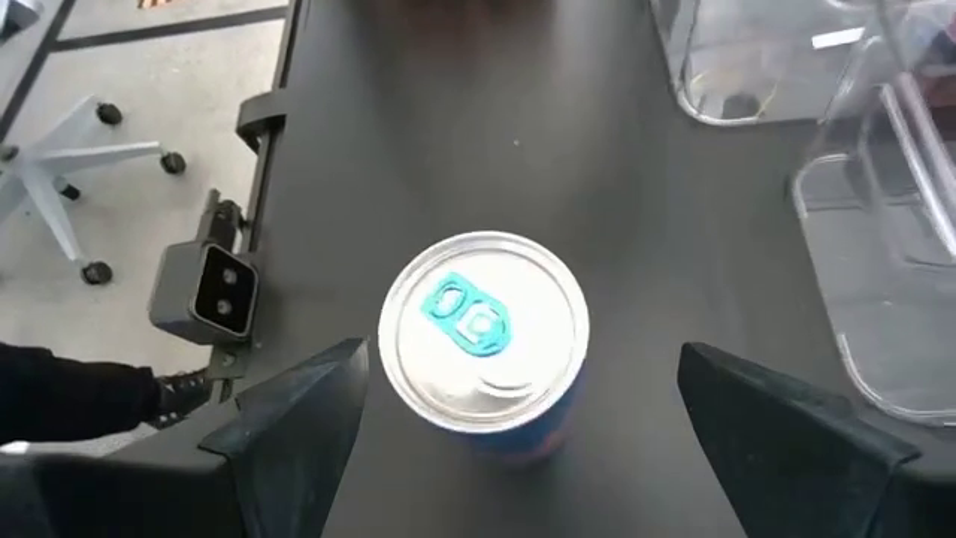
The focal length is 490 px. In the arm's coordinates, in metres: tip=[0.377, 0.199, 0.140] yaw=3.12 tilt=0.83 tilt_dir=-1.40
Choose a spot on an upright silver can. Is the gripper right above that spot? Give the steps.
Upright silver can: pixel (481, 339)
Where the gripper would land: (531, 365)
Gap right in the image ≈ -0.012 m
Gap up in the image ≈ 0.007 m
Image right, in the arm's axes = (cos(yaw), sin(yaw)) = (cos(3.12), sin(3.12)) = (-1.000, 0.022)
Image up, in the arm's axes = (-sin(yaw), cos(yaw)) = (-0.022, -1.000)
Move = gap right * image right + gap up * image up = -0.012 * (-1.000, 0.022) + 0.007 * (-0.022, -1.000) = (0.012, -0.007) m
New position = tip + move = (0.377, 0.199) + (0.012, -0.007) = (0.389, 0.192) m
Distance to move = sqrt(0.012^2 + (-0.007)^2) = 0.014 m
Lined up (within 0.02 m)? 0.014 < 0.02, so yes
